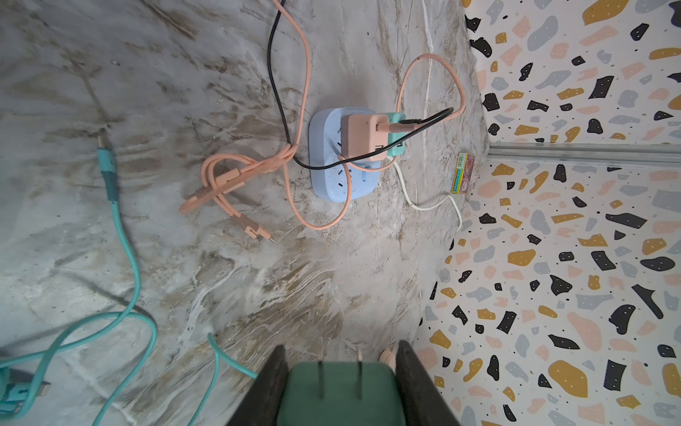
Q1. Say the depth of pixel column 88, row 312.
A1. Approximately 17 centimetres

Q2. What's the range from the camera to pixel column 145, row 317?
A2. Approximately 19 centimetres

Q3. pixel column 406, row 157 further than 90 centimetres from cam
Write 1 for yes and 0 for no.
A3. 0

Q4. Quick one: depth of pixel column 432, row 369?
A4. Approximately 65 centimetres

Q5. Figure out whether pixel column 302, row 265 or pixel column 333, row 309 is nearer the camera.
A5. Pixel column 302, row 265

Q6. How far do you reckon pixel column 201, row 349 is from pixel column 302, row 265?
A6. Approximately 13 centimetres

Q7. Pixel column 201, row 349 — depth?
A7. Approximately 24 centimetres

